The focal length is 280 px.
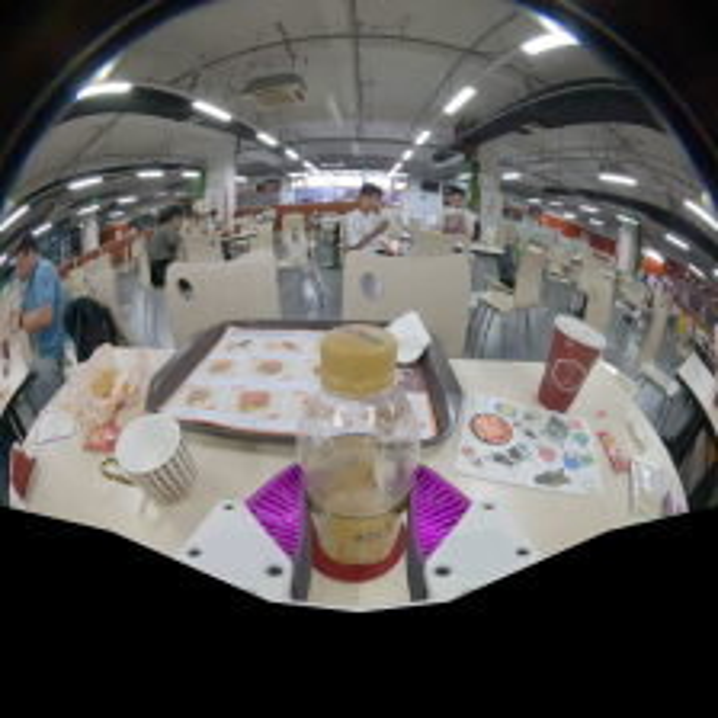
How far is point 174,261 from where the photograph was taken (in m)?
2.051

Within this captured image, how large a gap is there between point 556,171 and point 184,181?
9544 millimetres

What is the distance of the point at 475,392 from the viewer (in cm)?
37.8

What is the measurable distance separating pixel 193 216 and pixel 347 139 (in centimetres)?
574.1

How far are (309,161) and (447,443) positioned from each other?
7.937 metres

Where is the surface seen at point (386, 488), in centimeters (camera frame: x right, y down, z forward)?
(1.0, 5.1, 10.1)

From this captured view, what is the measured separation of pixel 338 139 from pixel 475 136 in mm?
3504

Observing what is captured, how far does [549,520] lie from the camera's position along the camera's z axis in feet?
0.628

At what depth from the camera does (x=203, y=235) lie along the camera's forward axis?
68.66 inches

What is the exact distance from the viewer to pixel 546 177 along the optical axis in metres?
5.035

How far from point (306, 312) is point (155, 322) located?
5.895ft

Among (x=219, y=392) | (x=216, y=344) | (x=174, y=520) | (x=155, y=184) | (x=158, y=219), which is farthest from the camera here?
(x=155, y=184)

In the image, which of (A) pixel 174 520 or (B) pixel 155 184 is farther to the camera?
(B) pixel 155 184

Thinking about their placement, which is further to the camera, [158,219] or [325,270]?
[325,270]

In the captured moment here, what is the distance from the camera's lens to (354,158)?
19.955 feet

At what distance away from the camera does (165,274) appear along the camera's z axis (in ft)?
6.506

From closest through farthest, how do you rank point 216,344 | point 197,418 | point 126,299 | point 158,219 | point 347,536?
point 347,536, point 197,418, point 216,344, point 158,219, point 126,299

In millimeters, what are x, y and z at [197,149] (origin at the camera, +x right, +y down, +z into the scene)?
(-3860, -4917, 4214)

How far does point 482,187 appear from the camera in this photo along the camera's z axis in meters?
5.223

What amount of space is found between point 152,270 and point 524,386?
8.987 ft

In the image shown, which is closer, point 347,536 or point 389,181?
point 347,536

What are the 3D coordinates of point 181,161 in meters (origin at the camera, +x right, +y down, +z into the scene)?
(-4.514, -4.915, 4.474)

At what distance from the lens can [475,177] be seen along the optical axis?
206.35 inches
